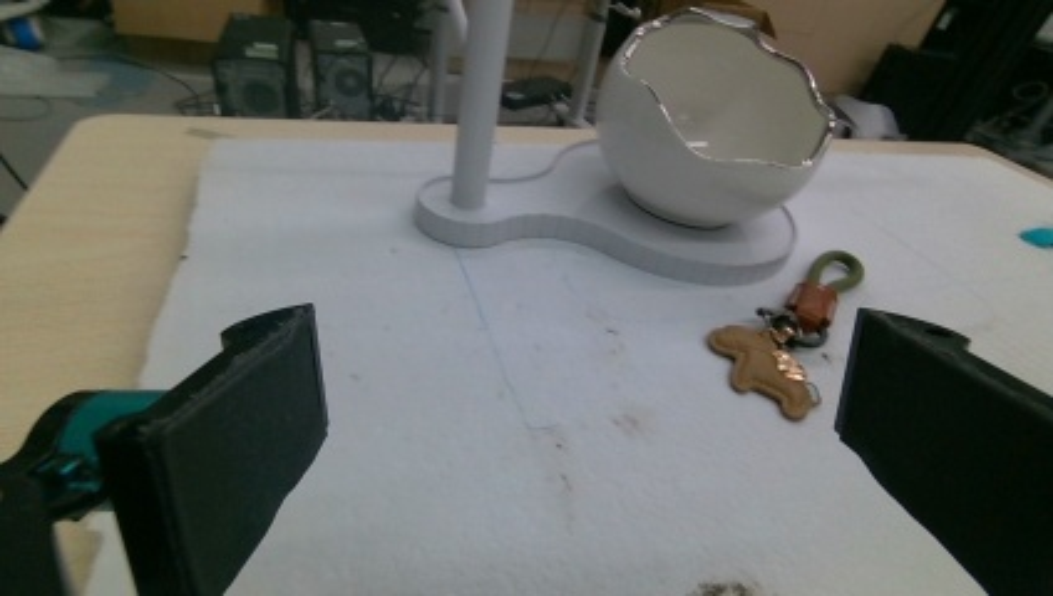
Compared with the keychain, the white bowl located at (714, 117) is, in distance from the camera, farther.
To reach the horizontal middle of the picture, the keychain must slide left.
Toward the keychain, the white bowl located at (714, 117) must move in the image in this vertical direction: down.
